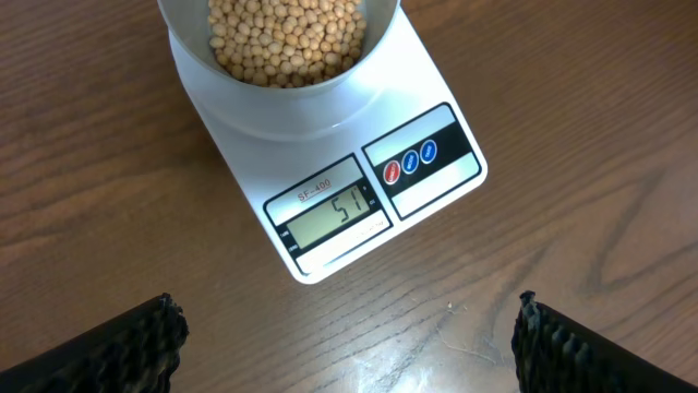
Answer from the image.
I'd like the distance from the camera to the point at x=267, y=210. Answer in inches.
Roughly 8.8 in from the viewpoint.

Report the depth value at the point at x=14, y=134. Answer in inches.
9.2 in or so.

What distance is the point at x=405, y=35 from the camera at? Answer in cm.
The camera is 23.8 cm from the point at x=405, y=35.

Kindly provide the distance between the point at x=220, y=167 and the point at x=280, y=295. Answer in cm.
It comes to 9.7 cm.

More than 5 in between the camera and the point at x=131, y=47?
Yes.

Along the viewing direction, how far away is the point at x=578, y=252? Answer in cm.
26.1 cm.

